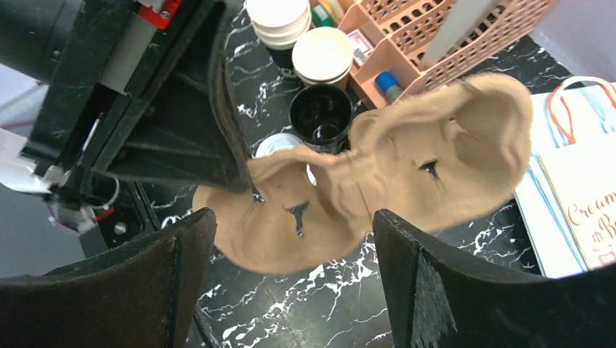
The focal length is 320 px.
Operator: distance camera the paper cup located at (x=322, y=56)
Robot: Approximately 450 mm.
Operator: distance camera the black cup located at (x=319, y=112)
Robot: Approximately 489 mm.
Operator: distance camera the point at (x=205, y=188)
Robot: Approximately 191 mm.
Operator: distance camera the carrier located at (x=436, y=145)
Robot: Approximately 212 mm.
Operator: distance camera the point at (x=186, y=318)
Robot: Approximately 116 mm.
Operator: distance camera the point at (x=296, y=289)
Robot: Approximately 472 mm.
Operator: Report the depth value at the point at (x=185, y=25).
Robot: Approximately 97 mm.
Operator: Figure out whether the point at (x=525, y=188) or the point at (x=260, y=177) is nearer the camera.
Robot: The point at (x=260, y=177).
